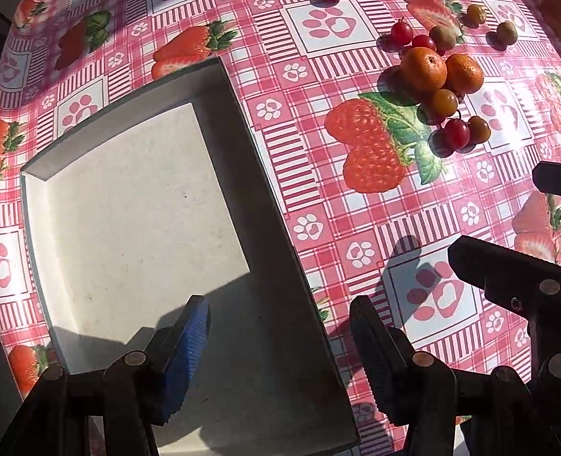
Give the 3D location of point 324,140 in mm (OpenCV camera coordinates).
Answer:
(33, -65, 213)

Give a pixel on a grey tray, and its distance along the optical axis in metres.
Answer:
(37, 195), 0.210 metres

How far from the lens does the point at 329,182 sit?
0.691 ft

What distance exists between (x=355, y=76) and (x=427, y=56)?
64mm

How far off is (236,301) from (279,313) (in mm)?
32

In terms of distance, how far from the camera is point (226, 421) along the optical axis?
19.9 centimetres

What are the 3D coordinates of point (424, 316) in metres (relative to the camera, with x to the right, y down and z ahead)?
(0.110, 0.067, 0.199)

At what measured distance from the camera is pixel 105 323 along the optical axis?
0.689 feet

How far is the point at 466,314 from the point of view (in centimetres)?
19.6

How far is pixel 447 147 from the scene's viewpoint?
0.208m

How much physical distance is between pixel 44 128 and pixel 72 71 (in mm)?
72

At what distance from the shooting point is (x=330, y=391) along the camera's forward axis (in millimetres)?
196

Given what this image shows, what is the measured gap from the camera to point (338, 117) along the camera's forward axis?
0.214 meters

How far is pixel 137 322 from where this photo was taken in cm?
20.9

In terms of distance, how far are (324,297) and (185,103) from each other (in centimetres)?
18.9
